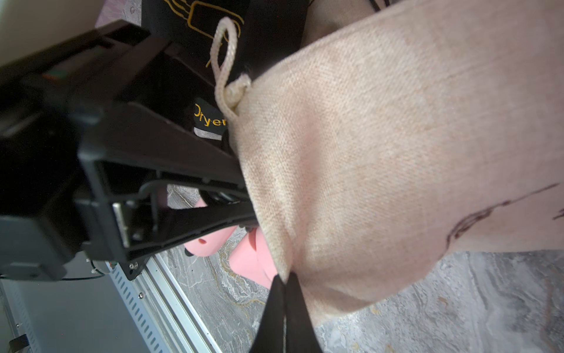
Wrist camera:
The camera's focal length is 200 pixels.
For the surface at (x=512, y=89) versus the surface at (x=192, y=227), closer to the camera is the surface at (x=512, y=89).
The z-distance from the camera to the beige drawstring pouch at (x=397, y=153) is 7 cm.
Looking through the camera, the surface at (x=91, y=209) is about 6 cm away.
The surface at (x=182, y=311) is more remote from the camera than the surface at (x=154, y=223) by 23 cm.
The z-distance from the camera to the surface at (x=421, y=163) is 7 cm.
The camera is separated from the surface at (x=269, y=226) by 8 cm.
